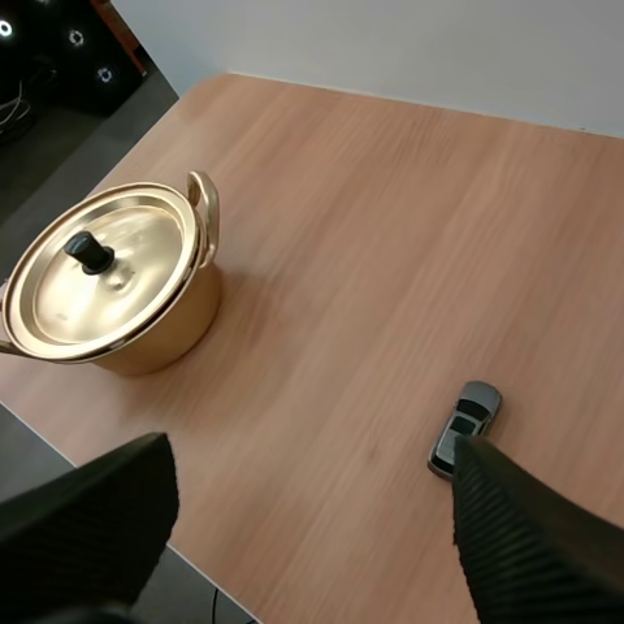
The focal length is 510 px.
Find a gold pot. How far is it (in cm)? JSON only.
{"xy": [115, 289], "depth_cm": 37.7}
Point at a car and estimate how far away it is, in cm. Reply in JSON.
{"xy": [476, 408], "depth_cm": 31.9}
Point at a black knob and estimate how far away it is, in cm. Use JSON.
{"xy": [95, 256], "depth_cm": 37.8}
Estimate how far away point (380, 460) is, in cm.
33.6
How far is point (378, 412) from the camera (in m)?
0.354
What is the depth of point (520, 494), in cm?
8.3
